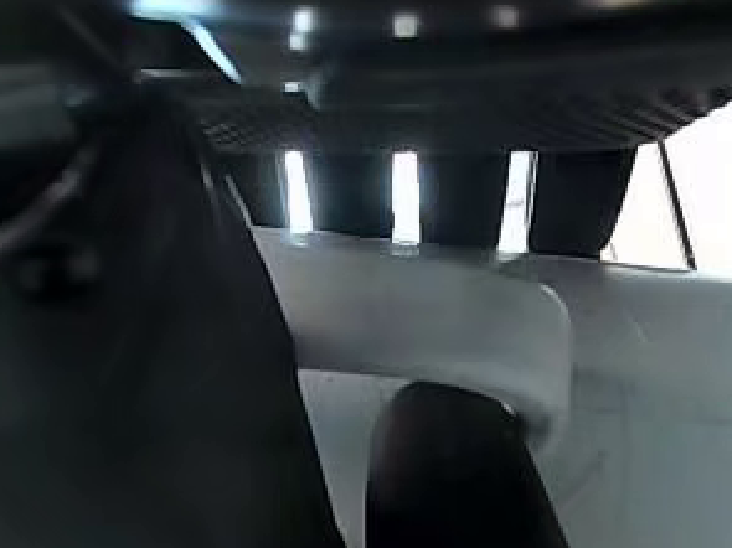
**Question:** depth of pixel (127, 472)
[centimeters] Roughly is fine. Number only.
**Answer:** 5

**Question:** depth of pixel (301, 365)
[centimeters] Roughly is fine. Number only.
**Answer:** 9

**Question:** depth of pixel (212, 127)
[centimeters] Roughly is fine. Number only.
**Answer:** 8

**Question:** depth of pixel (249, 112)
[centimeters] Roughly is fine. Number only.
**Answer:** 8

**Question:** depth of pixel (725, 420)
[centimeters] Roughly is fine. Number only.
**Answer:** 9

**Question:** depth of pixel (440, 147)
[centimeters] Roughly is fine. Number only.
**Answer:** 8

